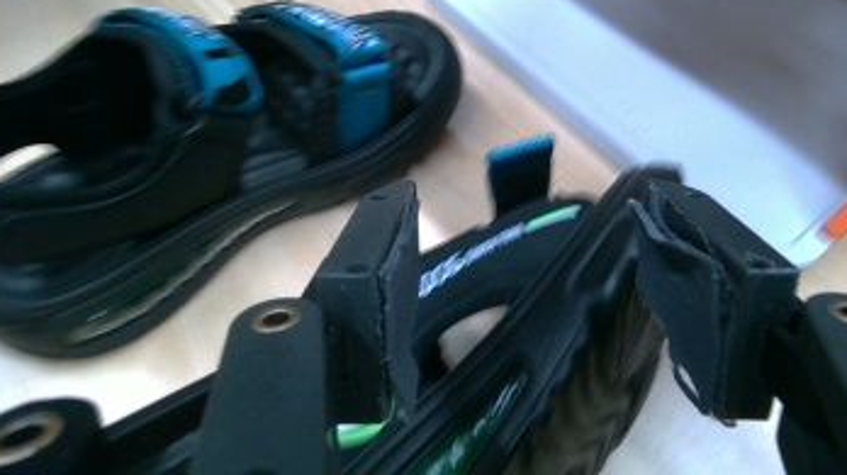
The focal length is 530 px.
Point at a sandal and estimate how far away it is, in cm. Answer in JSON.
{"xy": [144, 200], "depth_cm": 15.3}
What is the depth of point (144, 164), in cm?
15.0
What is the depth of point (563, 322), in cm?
11.0
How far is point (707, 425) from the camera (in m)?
0.175
